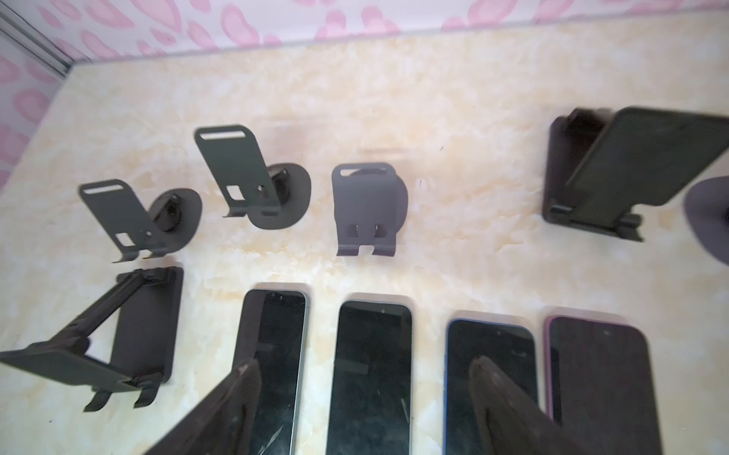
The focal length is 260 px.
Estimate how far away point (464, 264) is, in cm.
25.1
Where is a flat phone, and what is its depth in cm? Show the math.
Location: (371, 374)
Edge pixels: (333, 376), (411, 377)
Apparent size = √((411 − 333)² + (377 − 376)²) = 78 px
Actual size ≈ 7.0 cm
Distance from the camera = focal length × actual size ÷ apparent size = 260 × 7.0 ÷ 78 = 23.3 cm
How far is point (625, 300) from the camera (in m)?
0.220
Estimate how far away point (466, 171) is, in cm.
28.0
